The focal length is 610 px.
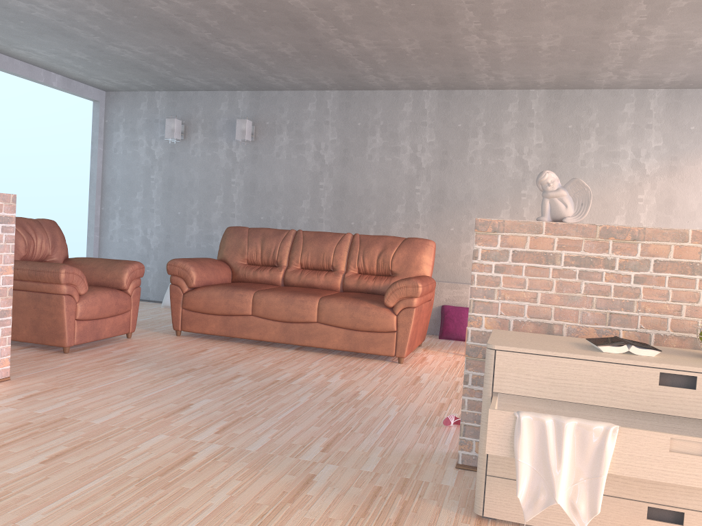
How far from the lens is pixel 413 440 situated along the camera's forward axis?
2875 mm

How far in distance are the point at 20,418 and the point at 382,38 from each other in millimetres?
3535

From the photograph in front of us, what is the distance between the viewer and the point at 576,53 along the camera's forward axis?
4737mm

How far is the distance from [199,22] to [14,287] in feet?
7.66

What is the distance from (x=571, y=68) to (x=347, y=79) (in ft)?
6.86

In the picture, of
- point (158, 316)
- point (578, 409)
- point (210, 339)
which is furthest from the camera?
point (158, 316)

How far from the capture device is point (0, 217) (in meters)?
3.33

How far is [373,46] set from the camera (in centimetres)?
489

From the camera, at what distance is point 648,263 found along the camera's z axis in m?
2.33

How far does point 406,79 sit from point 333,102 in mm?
967

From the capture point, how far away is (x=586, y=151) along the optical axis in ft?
19.0

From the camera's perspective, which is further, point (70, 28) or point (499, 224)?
point (70, 28)

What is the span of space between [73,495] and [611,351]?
1.90m

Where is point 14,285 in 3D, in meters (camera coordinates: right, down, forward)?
(-2.33, 0.15, 4.21)

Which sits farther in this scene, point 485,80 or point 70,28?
point 485,80

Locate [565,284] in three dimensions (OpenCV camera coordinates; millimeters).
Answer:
(855, 86, 2420)

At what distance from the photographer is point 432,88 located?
20.0 feet

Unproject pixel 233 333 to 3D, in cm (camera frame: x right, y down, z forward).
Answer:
(-96, 58, 496)

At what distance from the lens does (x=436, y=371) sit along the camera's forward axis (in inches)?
174

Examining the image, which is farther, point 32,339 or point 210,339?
point 210,339

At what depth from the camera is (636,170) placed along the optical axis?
18.6 feet

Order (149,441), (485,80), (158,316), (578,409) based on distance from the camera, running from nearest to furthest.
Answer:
(578,409)
(149,441)
(485,80)
(158,316)

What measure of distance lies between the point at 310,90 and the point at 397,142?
3.71 ft
